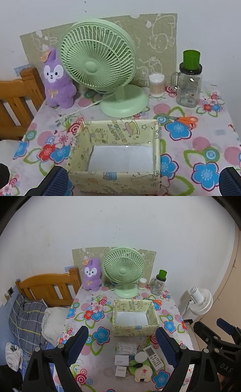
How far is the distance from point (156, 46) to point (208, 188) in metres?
0.493

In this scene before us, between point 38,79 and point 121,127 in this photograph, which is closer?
point 121,127

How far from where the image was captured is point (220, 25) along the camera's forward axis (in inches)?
22.53

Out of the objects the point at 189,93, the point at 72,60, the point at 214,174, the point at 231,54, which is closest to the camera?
the point at 214,174

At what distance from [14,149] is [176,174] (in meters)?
0.614

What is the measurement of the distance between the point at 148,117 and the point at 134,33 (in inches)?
11.59

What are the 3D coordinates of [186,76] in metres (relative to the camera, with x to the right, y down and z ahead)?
(0.199, -0.068, 0.556)

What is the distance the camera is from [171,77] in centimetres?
72.3

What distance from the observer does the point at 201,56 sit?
0.657 meters

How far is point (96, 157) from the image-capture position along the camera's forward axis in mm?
498

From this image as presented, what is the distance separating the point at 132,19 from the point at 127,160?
451 mm

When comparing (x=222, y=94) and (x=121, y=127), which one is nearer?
(x=121, y=127)

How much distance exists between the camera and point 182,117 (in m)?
0.580

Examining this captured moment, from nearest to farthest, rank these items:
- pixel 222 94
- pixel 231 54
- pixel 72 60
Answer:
1. pixel 72 60
2. pixel 231 54
3. pixel 222 94

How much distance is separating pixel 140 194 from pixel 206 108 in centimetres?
37.0

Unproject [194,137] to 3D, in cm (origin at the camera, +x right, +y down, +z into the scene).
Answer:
(21.4, 11.1, 51.0)

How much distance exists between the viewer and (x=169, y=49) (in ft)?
2.161

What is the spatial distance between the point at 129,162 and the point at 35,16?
1.995 ft

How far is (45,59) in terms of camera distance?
2.241 ft

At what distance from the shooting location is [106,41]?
432 mm

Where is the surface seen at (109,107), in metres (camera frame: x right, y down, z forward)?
(-0.037, 0.031, 0.655)

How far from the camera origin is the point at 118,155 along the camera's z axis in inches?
19.47

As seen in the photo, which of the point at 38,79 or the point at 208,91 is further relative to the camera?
the point at 38,79
